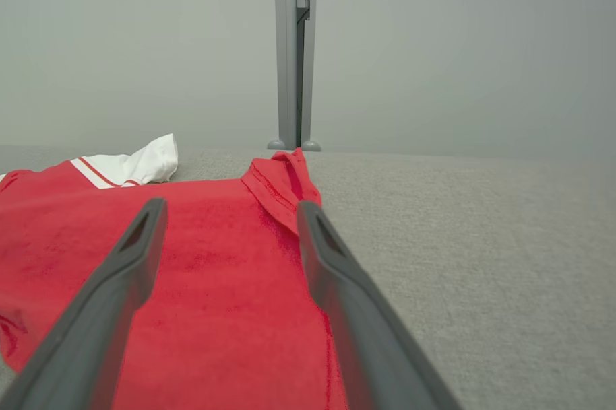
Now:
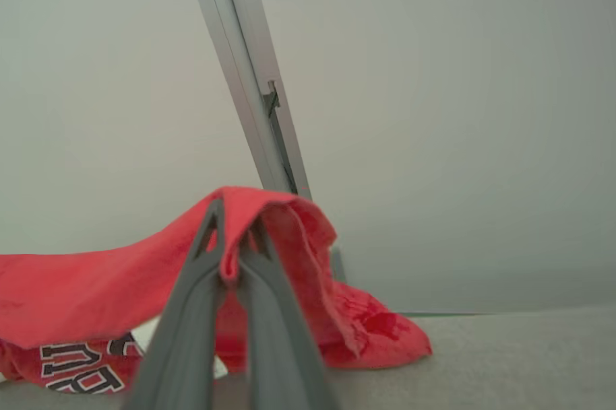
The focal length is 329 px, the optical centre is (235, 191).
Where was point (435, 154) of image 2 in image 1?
[409, 80]
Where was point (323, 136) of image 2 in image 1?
[335, 50]
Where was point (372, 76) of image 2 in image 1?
[380, 9]
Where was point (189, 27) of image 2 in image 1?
out of view
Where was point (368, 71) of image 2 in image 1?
[378, 5]
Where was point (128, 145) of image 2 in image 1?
[180, 29]
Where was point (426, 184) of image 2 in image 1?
[398, 104]
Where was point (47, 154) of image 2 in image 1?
[105, 26]
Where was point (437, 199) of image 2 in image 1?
[403, 118]
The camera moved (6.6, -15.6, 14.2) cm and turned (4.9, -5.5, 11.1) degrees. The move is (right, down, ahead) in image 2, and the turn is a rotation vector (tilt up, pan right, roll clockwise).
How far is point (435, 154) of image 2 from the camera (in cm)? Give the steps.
Same point in image 1: (409, 80)
Lens distortion: small
With the camera's turn undone = (409, 80) rotated by (-4.9, 5.5, -11.1) degrees = (422, 70)
Parallax in y = 70 - 154 = -84 px
Pixels from centre = 70 - 191 = -121 px
Depth = (focal length * move down - pixels from centre * move ahead) / parallax = (329 * (-15.6) - (-121) * 14.2) / (-84) = (-5132.4 - (-1718.2)) / (-84) = -3414.2 / (-84) = 40.6 cm
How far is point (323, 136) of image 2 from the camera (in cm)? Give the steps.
Same point in image 1: (335, 50)
Lens distortion: small
With the camera's turn undone = (335, 50) rotated by (-4.9, 5.5, -11.1) degrees = (340, 59)
Parallax in y = 59 - 136 = -77 px
Pixels from centre = 59 - 191 = -132 px
Depth = (focal length * move down - pixels from centre * move ahead) / parallax = (329 * (-15.6) - (-132) * 14.2) / (-77) = (-5132.4 - (-1874.4)) / (-77) = -3258 / (-77) = 42.3 cm
